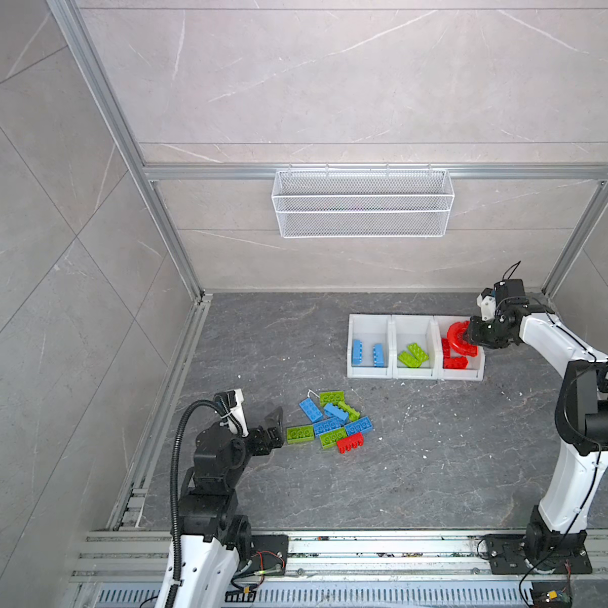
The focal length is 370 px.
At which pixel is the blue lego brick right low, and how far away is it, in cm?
(379, 355), 103.1 cm
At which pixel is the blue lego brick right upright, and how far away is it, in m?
(357, 345), 1.051 m
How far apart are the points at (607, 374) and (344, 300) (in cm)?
78.8
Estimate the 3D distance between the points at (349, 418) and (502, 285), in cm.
48.8
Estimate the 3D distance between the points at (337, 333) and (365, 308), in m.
0.133
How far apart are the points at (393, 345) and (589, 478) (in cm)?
53.0
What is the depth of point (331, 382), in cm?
101.8
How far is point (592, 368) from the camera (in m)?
0.535
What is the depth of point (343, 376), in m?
1.024
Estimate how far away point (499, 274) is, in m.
1.226
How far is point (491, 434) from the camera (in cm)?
92.0
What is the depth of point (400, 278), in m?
1.230
